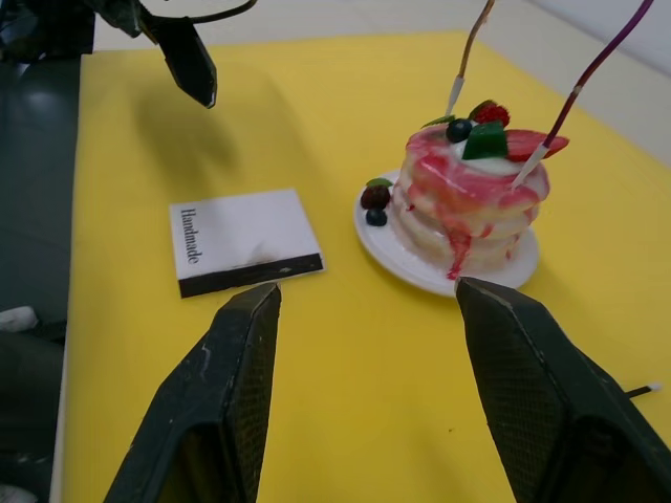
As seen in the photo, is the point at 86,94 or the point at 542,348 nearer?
the point at 542,348

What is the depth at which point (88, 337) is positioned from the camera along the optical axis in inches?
7.88

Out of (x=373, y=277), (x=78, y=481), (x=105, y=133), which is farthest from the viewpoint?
(x=105, y=133)

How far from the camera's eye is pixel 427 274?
0.237 meters

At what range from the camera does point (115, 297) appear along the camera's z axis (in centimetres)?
21.8

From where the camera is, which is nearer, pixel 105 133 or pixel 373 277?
pixel 373 277

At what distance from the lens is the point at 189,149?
32.0 cm

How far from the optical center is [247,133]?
344mm

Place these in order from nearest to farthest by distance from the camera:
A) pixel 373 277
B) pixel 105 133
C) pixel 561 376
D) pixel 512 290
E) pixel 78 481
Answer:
pixel 561 376, pixel 512 290, pixel 78 481, pixel 373 277, pixel 105 133

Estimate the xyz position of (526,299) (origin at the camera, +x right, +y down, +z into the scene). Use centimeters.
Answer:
(3.8, 1.0, 8.0)

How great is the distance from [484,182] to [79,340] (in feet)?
0.706

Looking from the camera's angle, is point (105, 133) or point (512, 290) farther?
point (105, 133)

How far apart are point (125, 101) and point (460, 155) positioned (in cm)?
30.4

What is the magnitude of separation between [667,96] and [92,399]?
0.735 metres

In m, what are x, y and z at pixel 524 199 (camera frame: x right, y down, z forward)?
(0.099, -0.024, 0.210)

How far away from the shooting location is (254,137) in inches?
13.42

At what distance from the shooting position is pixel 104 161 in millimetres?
300

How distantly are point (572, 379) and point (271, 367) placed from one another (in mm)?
58

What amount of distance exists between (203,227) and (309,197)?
78 millimetres

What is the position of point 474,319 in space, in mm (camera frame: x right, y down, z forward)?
(33, 17, 94)

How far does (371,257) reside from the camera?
0.849 ft

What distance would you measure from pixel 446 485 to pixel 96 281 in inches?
7.84

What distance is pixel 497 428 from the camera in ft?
0.269
